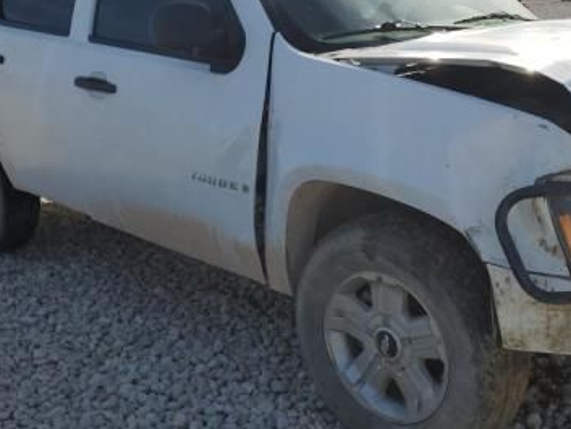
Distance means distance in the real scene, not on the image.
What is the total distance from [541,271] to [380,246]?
0.60m

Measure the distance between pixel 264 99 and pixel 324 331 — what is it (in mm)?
903

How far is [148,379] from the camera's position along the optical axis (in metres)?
3.92

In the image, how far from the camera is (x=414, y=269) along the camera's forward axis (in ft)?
9.46

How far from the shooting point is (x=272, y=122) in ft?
10.9

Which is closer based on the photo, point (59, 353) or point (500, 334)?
point (500, 334)

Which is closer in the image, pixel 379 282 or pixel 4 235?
pixel 379 282

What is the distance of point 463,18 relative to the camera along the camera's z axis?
388cm

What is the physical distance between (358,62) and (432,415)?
1247mm

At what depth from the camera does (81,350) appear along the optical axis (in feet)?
13.9

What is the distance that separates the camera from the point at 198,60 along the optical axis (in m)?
3.64

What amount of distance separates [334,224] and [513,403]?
99 centimetres

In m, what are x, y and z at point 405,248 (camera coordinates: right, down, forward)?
(0.40, 0.11, 2.92)

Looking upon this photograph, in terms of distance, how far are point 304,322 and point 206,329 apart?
1.16 meters

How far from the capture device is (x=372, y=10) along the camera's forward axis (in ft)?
11.9

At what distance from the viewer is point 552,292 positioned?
2.54 metres

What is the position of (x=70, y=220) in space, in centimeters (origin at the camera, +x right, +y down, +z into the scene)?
(-149, 4, 621)

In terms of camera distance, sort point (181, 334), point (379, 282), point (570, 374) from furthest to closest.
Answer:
1. point (181, 334)
2. point (570, 374)
3. point (379, 282)

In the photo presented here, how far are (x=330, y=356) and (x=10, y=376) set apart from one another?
1574mm

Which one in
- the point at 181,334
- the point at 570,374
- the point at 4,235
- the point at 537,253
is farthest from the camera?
the point at 4,235

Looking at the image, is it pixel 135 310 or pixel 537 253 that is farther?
pixel 135 310

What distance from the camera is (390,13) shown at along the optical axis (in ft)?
12.1

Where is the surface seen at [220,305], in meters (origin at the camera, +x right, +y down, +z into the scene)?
(-0.34, 0.48, 4.68)
